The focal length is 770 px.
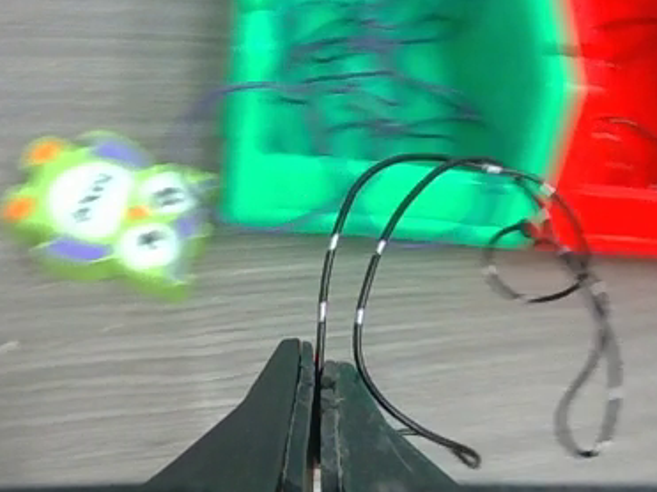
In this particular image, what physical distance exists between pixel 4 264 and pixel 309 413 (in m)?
0.21

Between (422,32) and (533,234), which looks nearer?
(533,234)

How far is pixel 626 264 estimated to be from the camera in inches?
13.77

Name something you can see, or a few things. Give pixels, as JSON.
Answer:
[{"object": "dark cable", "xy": [337, 232]}]

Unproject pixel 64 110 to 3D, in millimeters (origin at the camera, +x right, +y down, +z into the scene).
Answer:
(-107, -55, 312)

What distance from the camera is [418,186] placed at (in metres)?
0.28

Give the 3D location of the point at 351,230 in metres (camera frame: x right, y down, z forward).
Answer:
(0.009, -0.005, 0.290)

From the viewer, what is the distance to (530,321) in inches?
12.75

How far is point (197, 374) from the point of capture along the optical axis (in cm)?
27.9

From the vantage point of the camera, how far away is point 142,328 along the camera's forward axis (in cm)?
28.1

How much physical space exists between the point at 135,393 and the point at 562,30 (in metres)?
0.21

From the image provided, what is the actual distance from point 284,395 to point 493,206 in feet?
0.64

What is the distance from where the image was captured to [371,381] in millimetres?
294

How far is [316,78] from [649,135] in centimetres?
17.2

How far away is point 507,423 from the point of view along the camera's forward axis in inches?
11.84

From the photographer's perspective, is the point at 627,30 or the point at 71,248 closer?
the point at 71,248

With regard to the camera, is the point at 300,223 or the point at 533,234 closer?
the point at 300,223

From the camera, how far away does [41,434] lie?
0.26 meters
